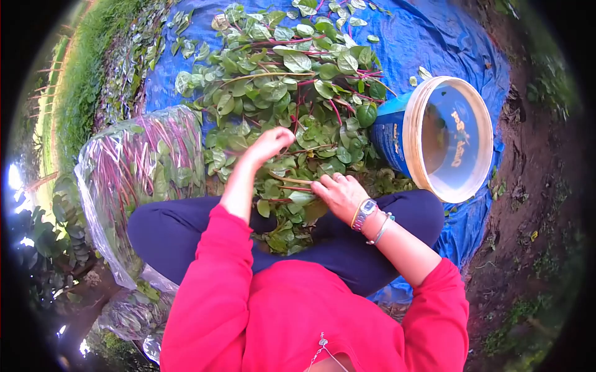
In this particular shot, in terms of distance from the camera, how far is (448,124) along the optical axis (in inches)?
18.80

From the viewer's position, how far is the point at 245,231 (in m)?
0.334

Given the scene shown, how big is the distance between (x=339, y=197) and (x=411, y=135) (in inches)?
7.47

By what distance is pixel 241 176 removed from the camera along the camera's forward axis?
0.348 metres

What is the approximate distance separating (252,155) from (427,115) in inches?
21.52

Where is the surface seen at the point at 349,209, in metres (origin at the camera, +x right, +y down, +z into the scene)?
(0.085, 0.034, 0.338)

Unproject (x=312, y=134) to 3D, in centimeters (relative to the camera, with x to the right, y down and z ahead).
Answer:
(2.9, -16.1, 53.7)

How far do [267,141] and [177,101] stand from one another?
45.0 centimetres

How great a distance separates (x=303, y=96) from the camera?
0.488 m

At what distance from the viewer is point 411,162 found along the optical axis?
34.3cm

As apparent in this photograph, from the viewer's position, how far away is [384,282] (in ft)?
2.571

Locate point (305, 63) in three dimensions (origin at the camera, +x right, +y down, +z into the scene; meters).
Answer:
(0.007, -0.341, 0.431)

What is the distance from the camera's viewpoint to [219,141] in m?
0.563

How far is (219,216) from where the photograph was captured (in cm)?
31.1

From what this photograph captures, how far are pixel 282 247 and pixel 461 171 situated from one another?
663 mm

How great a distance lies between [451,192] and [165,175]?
0.712m

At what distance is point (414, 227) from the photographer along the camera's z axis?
0.312 meters
